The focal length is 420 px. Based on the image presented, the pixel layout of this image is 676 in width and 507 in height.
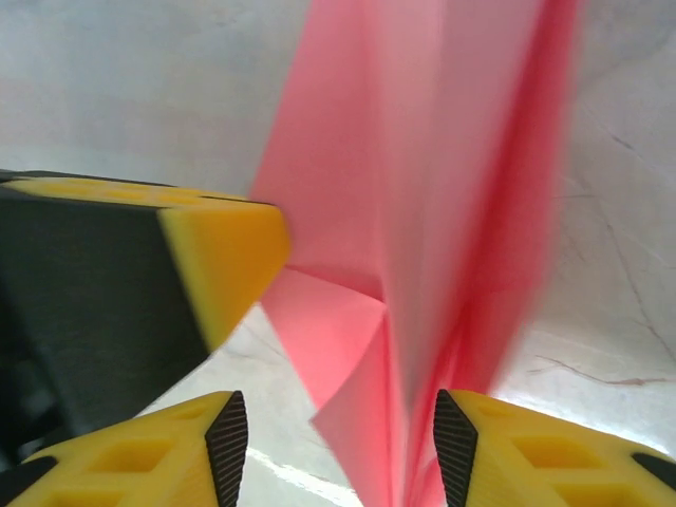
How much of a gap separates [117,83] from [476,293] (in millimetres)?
182

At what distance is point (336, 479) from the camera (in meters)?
0.162

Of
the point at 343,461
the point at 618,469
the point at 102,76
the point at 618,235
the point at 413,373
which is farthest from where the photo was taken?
the point at 102,76

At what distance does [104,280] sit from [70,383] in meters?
0.024

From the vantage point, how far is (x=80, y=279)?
83 millimetres

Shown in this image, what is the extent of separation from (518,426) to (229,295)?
0.216ft

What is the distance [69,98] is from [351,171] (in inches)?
6.76

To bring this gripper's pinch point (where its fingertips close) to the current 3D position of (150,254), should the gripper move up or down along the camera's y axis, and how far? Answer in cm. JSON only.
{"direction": "up", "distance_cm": 3.5}

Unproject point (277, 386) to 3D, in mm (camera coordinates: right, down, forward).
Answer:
(-23, 54, 170)

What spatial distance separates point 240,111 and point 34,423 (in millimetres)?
118

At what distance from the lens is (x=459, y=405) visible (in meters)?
0.079

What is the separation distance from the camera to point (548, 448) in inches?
2.71

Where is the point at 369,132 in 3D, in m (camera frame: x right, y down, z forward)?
(0.011, -0.038, 0.130)

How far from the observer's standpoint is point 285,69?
145 mm

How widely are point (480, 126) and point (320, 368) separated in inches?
3.59

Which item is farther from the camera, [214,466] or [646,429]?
[646,429]

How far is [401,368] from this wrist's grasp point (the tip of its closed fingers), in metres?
0.039

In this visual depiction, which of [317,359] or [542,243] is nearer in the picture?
[542,243]

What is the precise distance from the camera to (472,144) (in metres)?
0.114

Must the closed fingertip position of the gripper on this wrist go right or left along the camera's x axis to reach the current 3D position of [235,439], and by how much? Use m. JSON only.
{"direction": "left", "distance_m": 0.022}

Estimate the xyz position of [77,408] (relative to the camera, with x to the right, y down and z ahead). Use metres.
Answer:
(-0.055, 0.033, 0.089)

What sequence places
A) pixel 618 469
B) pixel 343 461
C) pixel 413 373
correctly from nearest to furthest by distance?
1. pixel 618 469
2. pixel 413 373
3. pixel 343 461

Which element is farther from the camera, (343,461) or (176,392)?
(176,392)

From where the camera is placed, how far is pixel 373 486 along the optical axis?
0.144m

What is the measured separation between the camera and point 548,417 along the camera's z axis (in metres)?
0.073

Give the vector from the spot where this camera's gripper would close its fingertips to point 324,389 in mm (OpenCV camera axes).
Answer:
(-4, 12, 51)

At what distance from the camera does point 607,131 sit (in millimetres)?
102
